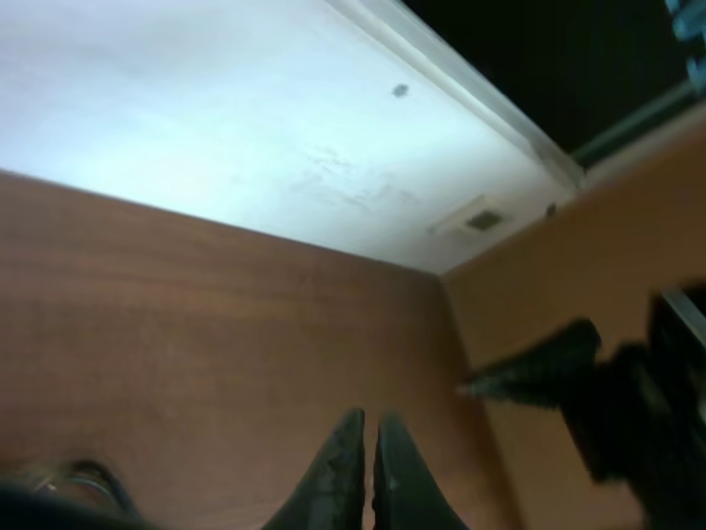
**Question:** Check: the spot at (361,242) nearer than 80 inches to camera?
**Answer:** Yep.

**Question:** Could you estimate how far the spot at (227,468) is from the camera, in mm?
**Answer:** About 556 millimeters.

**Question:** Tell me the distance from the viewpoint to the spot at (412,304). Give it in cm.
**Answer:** About 100.6 centimeters.

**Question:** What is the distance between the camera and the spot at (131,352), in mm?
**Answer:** About 543 millimeters.

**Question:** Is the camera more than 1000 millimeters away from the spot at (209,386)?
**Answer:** Nope.

